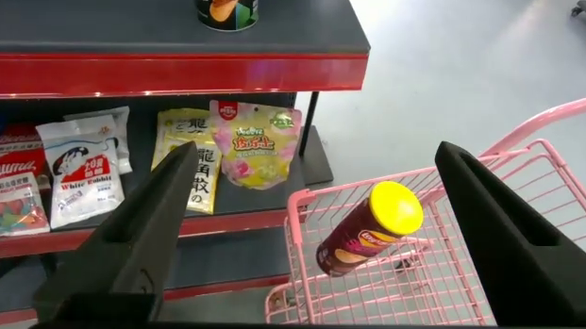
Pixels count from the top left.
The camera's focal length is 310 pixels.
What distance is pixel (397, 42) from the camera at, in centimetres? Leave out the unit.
198.1
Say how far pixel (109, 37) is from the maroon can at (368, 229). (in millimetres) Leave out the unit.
344
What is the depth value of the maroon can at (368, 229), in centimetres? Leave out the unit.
38.1
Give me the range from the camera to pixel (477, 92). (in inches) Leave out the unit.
71.9
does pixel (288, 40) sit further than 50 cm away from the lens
No.
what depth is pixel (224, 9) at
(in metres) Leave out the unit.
0.293
